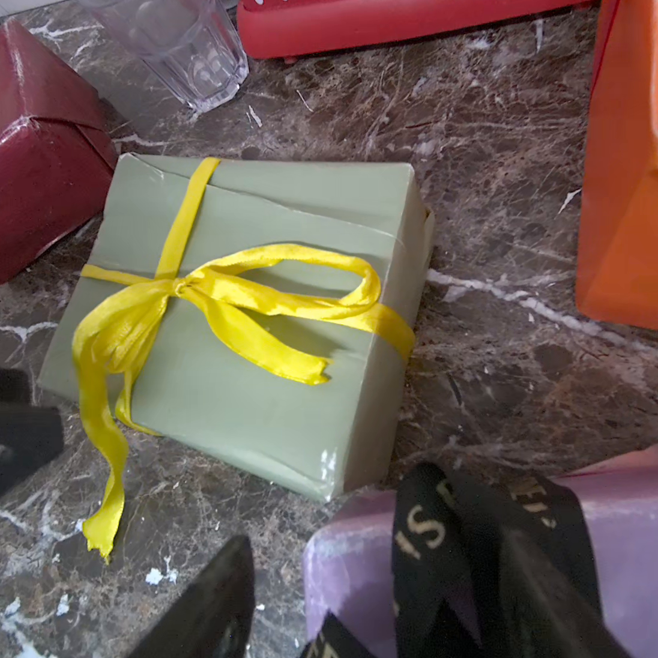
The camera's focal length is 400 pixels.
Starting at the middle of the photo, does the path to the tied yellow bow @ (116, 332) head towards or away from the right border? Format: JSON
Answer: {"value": "away from"}
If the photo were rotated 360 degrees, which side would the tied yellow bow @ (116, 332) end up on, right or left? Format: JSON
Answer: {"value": "left"}
